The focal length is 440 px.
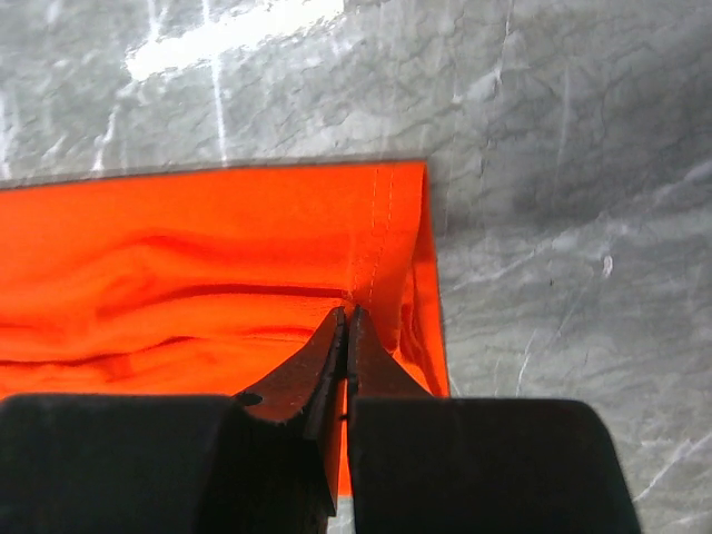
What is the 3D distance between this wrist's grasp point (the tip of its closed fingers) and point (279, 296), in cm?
5.2

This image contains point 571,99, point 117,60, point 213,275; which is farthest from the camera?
point 213,275

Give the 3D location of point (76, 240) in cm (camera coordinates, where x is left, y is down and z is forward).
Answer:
(13.3, -1.1, 19.9)

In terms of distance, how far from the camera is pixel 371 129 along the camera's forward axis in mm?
158

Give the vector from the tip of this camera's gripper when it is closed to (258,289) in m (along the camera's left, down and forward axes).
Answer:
(0.041, -0.008, 0.042)

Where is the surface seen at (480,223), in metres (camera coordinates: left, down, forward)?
(-0.044, -0.016, 0.168)

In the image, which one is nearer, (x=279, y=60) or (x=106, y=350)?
(x=279, y=60)

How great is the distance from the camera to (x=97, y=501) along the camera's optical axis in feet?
0.096

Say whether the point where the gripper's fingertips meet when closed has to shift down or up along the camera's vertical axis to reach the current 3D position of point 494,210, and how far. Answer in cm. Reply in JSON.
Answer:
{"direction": "up", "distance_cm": 3.9}

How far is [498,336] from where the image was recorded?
19.4cm

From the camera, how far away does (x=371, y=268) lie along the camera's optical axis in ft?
0.578

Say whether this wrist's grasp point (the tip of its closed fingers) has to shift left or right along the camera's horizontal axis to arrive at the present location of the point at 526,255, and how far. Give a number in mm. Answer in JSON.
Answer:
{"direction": "right", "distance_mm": 69}

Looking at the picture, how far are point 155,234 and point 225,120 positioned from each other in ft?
0.201

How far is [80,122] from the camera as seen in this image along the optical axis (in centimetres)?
17.8

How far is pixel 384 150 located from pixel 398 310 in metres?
0.064

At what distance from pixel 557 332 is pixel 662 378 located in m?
0.052

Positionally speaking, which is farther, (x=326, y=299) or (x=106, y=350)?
(x=106, y=350)

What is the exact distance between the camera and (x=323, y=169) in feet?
0.547

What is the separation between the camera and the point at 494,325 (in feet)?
0.628

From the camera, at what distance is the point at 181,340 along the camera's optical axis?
0.696 feet

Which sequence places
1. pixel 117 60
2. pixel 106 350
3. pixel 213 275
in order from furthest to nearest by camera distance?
pixel 106 350, pixel 213 275, pixel 117 60

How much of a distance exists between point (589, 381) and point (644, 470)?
0.070m

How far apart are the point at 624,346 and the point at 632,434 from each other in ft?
0.187

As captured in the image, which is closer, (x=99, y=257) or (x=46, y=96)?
(x=46, y=96)

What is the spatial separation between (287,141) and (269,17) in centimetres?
4.2

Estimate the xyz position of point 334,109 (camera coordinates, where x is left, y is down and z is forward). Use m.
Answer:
(0.011, -0.056, 0.156)

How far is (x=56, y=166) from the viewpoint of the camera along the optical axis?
19.1 cm
